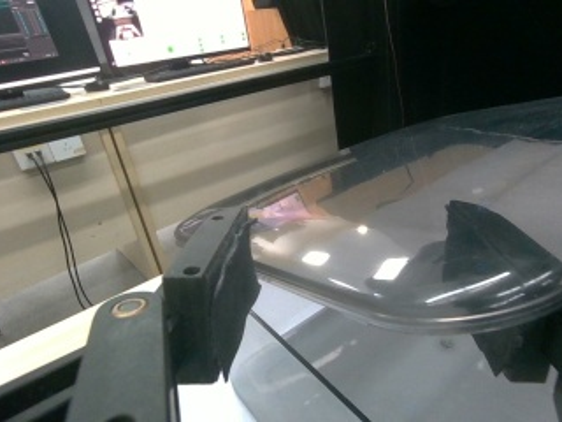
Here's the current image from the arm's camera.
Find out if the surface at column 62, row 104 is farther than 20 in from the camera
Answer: Yes.
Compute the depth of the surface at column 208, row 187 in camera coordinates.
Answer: About 60.7 in.
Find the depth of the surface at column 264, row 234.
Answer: About 6.3 in.
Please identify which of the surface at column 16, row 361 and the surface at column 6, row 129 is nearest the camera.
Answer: The surface at column 16, row 361.
